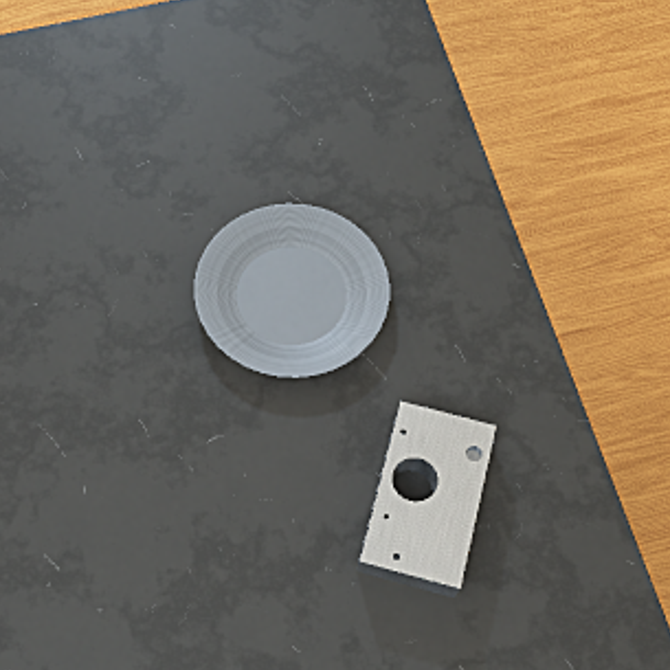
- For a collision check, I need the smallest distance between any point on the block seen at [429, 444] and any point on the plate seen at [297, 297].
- 7 centimeters
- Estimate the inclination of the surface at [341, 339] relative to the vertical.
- 69 degrees
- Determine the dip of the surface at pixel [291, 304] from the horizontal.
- 0 degrees
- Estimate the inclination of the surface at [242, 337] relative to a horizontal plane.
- 21 degrees
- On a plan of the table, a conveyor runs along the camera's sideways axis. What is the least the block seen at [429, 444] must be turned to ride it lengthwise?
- 76 degrees
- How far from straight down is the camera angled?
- 26 degrees
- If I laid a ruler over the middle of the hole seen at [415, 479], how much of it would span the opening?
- 4 centimeters
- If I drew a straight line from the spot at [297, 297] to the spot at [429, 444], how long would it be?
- 22 centimeters
